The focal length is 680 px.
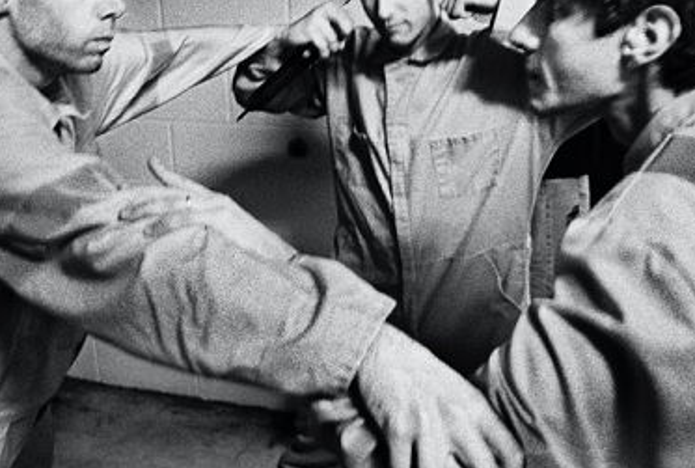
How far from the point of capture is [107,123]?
1952 mm

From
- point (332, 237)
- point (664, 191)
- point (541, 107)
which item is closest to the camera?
point (664, 191)

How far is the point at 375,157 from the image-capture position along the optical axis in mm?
2025

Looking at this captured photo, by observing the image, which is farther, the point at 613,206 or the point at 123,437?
the point at 123,437

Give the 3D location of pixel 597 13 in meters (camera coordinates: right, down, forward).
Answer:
(0.45, -0.40, 1.20)

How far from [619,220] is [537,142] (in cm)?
116

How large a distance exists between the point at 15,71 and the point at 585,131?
177 cm

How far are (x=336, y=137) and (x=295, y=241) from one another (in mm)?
693

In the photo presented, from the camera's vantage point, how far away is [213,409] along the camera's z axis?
2962 mm

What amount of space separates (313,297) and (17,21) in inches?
37.7

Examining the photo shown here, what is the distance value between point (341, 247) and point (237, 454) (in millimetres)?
1015

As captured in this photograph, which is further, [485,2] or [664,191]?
[485,2]

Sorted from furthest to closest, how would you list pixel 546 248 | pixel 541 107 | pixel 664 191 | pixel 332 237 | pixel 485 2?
pixel 546 248, pixel 332 237, pixel 485 2, pixel 541 107, pixel 664 191

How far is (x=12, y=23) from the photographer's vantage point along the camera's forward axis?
1.45 metres

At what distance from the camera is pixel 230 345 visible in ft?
3.30

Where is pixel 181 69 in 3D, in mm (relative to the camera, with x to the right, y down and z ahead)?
(-500, -497, 2032)

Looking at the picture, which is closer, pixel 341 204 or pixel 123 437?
pixel 341 204

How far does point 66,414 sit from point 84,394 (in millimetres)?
141

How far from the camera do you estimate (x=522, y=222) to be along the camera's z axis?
2.07 metres

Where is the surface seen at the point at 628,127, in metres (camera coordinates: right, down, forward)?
(0.54, -0.21, 1.29)

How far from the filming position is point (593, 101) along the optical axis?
1.29 m

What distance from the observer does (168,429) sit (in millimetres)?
2871

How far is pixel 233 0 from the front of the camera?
2494 mm
